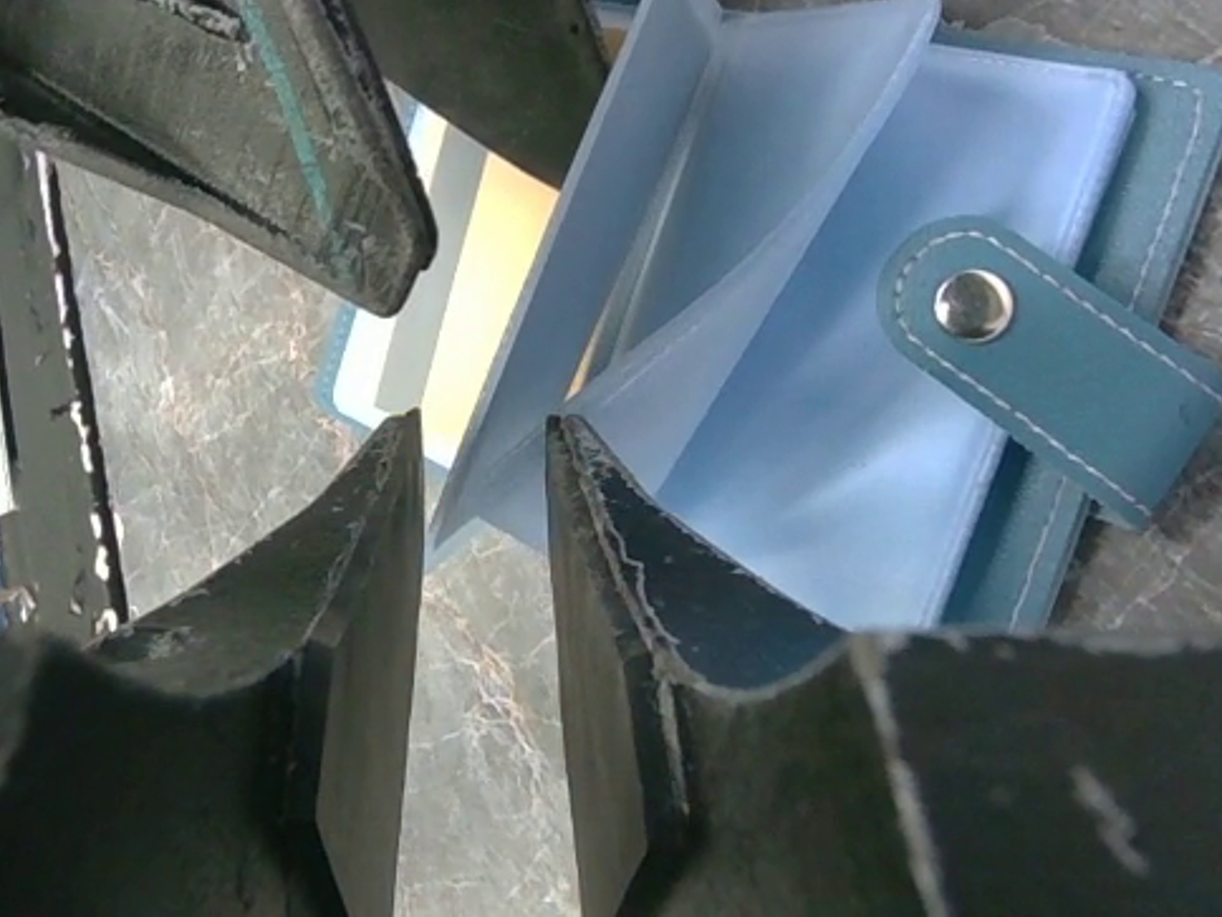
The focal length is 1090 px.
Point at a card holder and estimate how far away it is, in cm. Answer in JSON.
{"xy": [831, 147], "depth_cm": 17.0}
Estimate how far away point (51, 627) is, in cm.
32.6
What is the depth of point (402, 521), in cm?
11.3
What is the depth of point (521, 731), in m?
0.21
